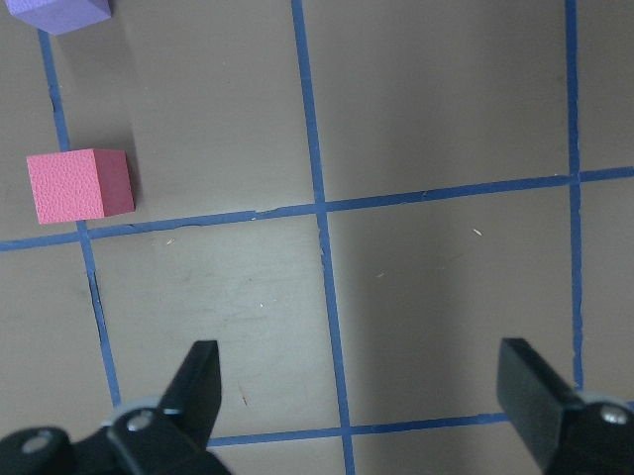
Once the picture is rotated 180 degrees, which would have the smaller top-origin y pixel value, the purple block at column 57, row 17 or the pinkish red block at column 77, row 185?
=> the pinkish red block
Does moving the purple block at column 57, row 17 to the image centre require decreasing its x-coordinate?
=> no
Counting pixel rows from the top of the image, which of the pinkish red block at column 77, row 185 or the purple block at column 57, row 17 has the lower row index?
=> the purple block
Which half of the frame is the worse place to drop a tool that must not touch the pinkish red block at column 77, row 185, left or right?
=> left
